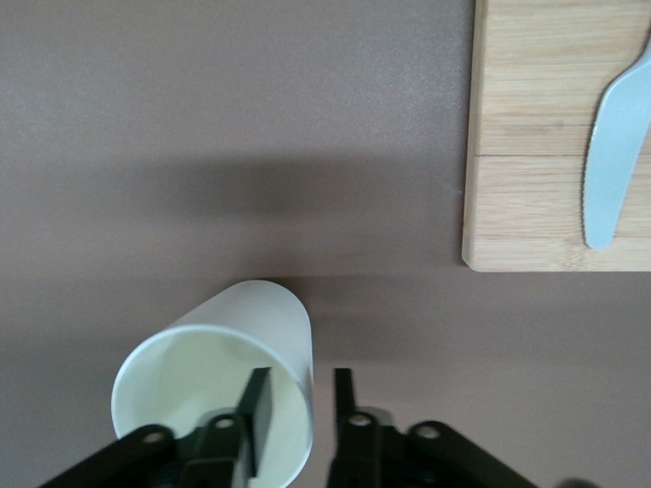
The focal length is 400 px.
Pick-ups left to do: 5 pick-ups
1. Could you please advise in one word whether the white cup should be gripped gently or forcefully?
Gently
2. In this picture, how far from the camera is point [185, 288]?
approx. 21.7 centimetres
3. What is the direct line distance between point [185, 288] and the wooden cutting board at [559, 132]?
approx. 20.0 centimetres
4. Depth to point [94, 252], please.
approx. 21.4 centimetres
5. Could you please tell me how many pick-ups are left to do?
There are 5 pick-ups left to do.
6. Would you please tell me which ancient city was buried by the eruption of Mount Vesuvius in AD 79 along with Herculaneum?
Pompeii was buried by that eruption along with Herculaneum.
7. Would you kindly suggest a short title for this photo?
Gripper Approaching a Cup
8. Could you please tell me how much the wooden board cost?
I'm sorry, but I can't tell the board's price from the photo.
